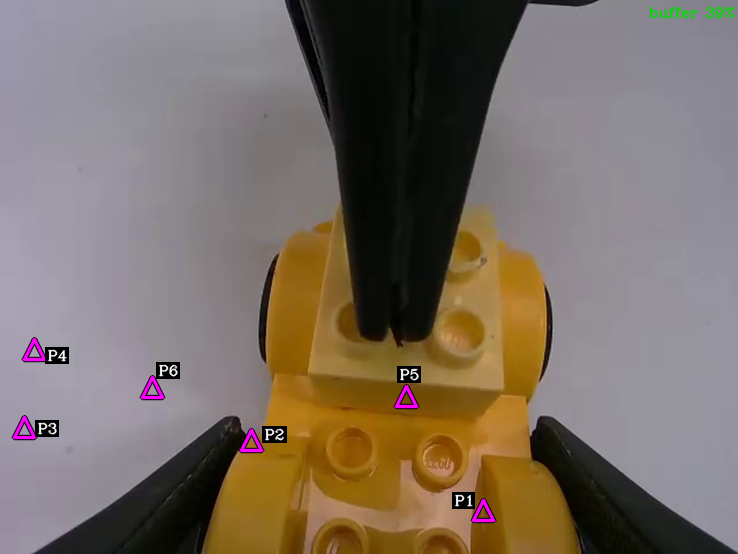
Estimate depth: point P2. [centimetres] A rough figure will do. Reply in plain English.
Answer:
About 8 cm from the camera.
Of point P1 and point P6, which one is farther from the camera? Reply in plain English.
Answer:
Point P6.
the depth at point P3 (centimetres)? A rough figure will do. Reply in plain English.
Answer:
I'd estimate 10 cm.
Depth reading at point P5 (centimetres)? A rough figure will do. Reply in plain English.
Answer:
About 8 cm from the camera.
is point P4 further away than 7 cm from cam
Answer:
yes
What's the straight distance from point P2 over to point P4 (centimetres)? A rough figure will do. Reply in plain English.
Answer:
I get 7 cm.
